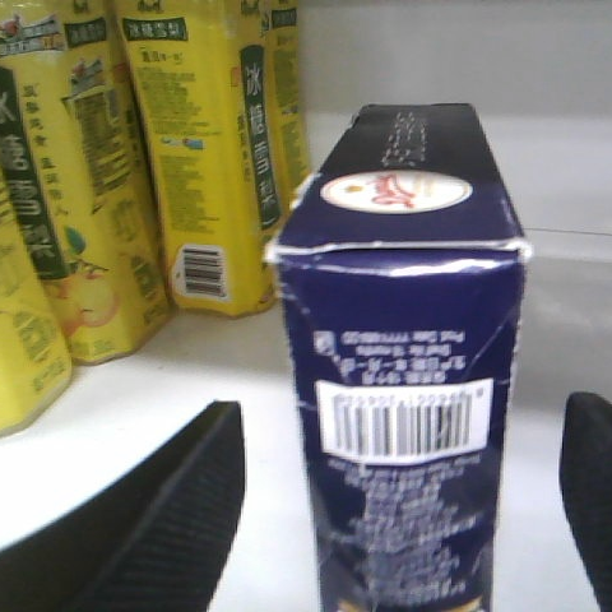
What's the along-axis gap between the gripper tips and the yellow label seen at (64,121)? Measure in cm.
16.6 cm.
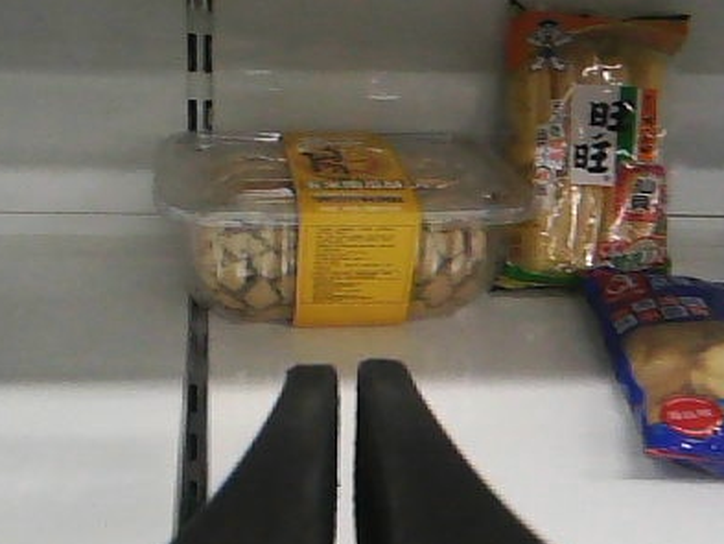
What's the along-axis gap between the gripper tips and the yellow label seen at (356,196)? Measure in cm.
41.5 cm.
